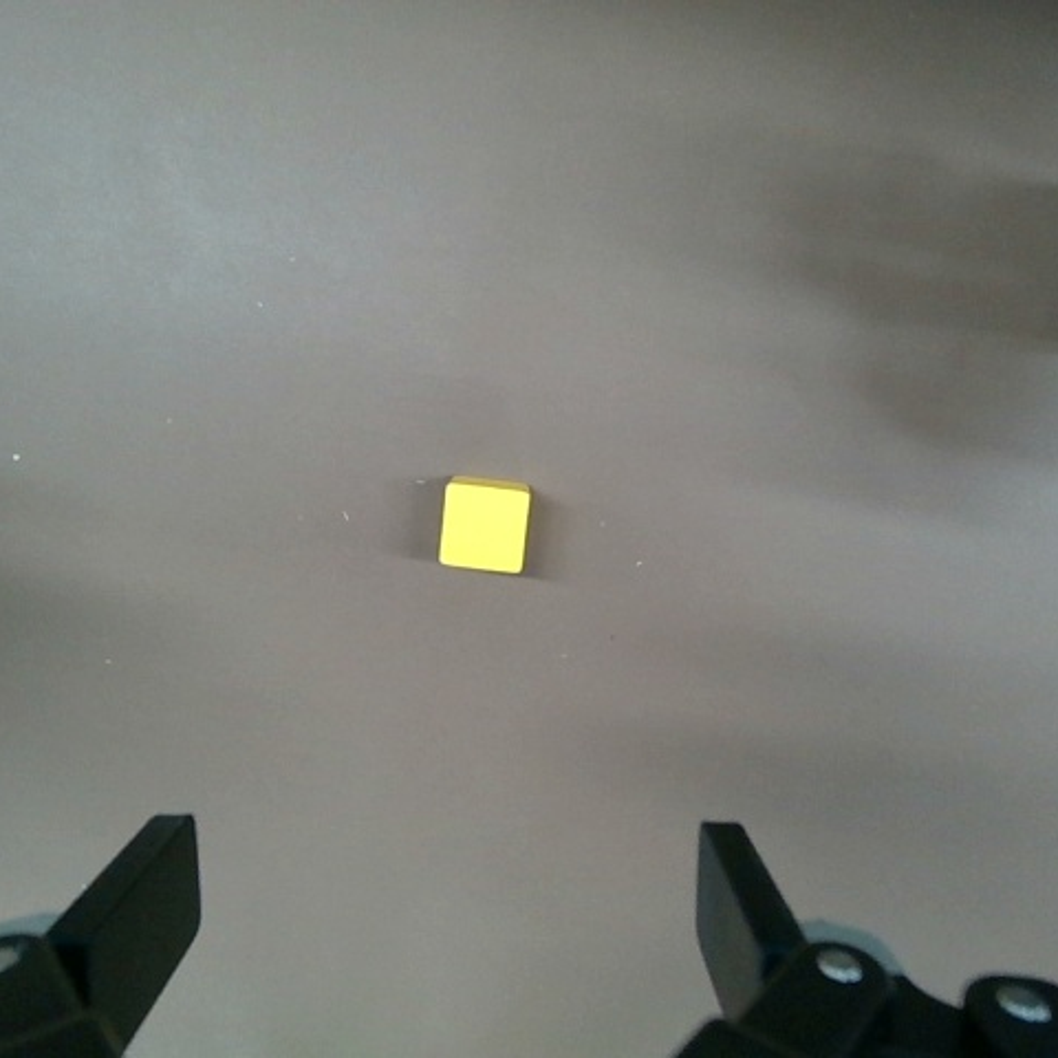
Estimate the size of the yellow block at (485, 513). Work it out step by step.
True size: about 5.3 cm
Opposite edges: (480, 570), (489, 480)
Size in the image = sqrt((489 - 480)^2 + (570 - 480)^2) = 90 px
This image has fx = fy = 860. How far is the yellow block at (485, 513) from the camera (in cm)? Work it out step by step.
Distance from the camera = focal length * true size / size in the image = 860 * 5.3 / 90 = 50.6 cm
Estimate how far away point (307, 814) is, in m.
0.592
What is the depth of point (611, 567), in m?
0.558
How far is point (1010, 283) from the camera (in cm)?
52.1
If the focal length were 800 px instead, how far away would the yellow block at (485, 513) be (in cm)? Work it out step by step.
Distance from the camera = focal length * true size / size in the image = 800 * 5.3 / 90 = 47.1 cm
